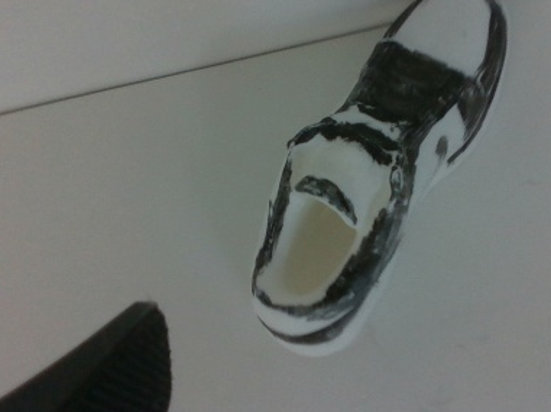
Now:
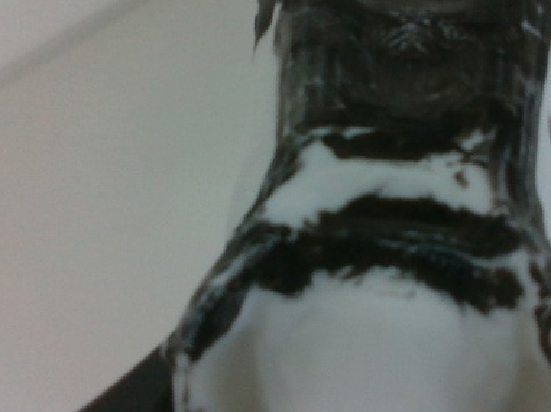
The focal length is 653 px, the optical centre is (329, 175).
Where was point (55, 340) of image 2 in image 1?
[204, 237]
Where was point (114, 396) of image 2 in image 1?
on the gripper
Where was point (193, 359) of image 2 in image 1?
on the gripper
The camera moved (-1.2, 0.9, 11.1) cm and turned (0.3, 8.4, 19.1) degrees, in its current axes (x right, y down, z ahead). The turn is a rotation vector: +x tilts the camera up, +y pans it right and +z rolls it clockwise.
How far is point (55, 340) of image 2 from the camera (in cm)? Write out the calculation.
Same point in image 1: (204, 237)
Lens distortion: small
Corrected for the turn = (204, 237) rotated by (-0.3, -8.4, -19.1) degrees = (132, 298)
Parallax in x = 132 - 55 = 77 px
Pixels from centre = 132 - 329 = -197 px
Depth = (focal length * move right - pixels from centre * move ahead) / parallax = (653 * (-1.2) - (-197) * 11.1) / 77 = (-783.6 - (-2186.7)) / 77 = 1403.1 / 77 = 18.2 cm
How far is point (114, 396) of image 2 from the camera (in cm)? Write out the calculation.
Same point in image 1: it moves with the camera, so can't triangulate
Depth ≈ 8.3 cm
